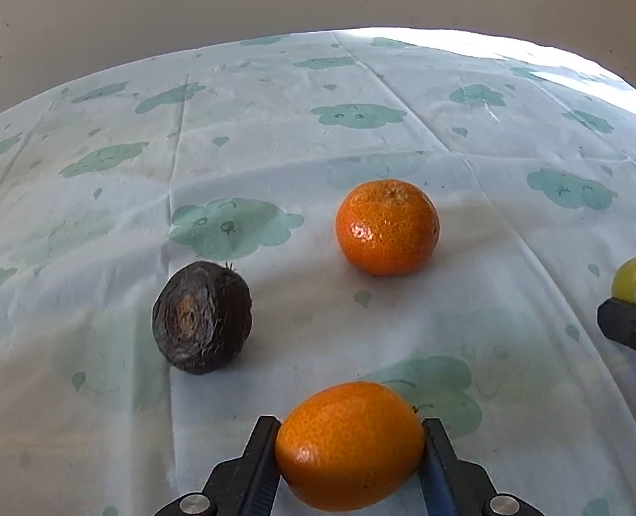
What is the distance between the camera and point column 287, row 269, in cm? 17.0 centimetres
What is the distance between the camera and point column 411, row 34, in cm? 46.0 centimetres
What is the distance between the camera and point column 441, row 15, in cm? 77.0 centimetres
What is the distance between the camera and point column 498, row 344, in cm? 14.1 centimetres
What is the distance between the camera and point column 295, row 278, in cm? 16.7 centimetres
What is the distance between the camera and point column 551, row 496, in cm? 9.7 centimetres
